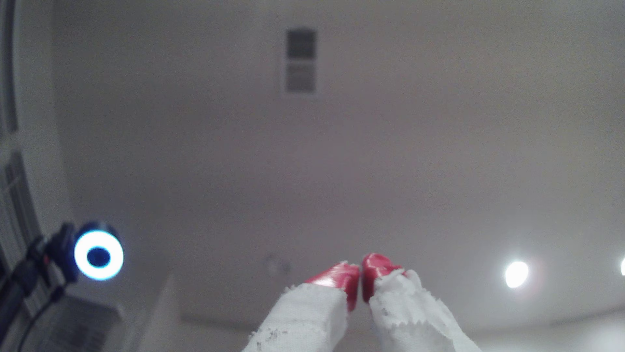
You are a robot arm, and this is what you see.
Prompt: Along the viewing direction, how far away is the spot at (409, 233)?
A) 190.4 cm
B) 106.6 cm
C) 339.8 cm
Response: B

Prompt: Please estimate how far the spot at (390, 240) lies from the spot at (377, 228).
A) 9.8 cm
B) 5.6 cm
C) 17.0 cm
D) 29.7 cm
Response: B

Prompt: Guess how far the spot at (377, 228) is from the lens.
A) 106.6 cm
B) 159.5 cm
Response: A

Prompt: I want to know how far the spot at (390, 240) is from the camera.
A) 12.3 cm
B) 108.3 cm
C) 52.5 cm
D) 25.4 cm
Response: B

